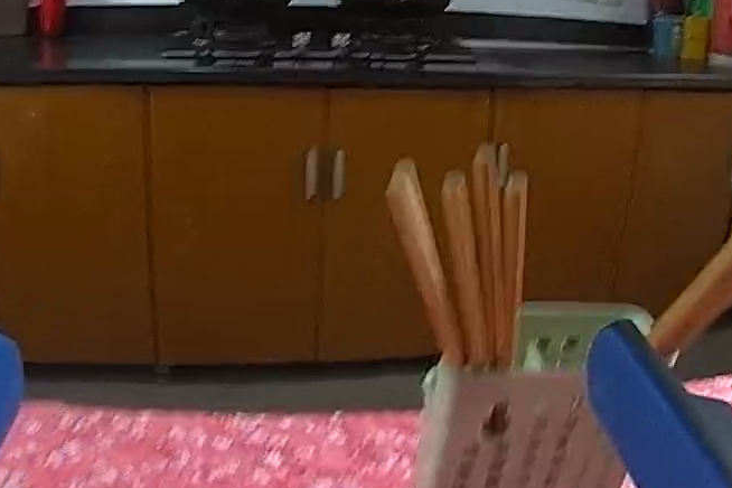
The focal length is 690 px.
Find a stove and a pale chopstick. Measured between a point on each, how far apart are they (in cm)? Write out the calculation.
Stove: pixel (207, 45), depth ≈ 165.5 cm
Pale chopstick: pixel (406, 202), depth ≈ 27.4 cm
Difference in the image plane ≈ 38.4 cm
Depth difference = 165.5 - 27.4 = 138.1 cm
Straight-line distance = sqrt(difference in the image plane^2 + depth difference^2) = sqrt(38.4^2 + 138.1^2) = 143.3 cm
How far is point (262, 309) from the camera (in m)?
1.58
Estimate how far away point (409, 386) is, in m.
1.62
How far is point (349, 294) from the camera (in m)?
1.60
